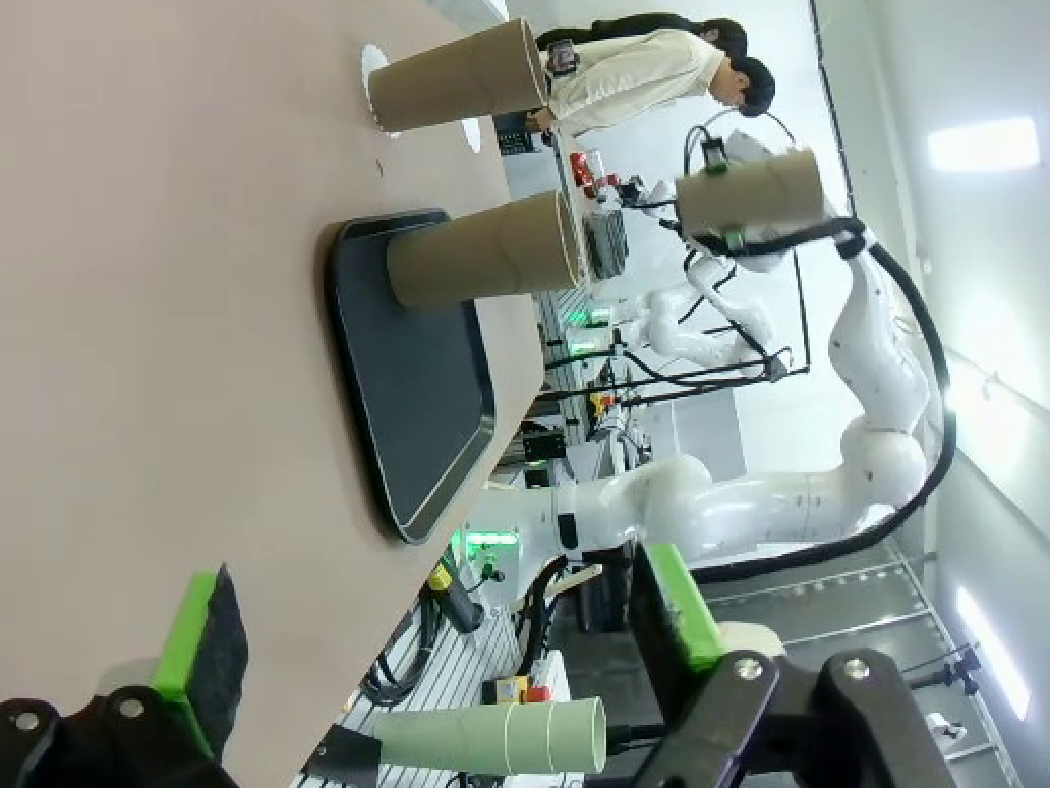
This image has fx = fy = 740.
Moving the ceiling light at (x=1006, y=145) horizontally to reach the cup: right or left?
left

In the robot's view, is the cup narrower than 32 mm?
No.

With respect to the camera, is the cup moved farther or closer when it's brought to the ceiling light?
farther

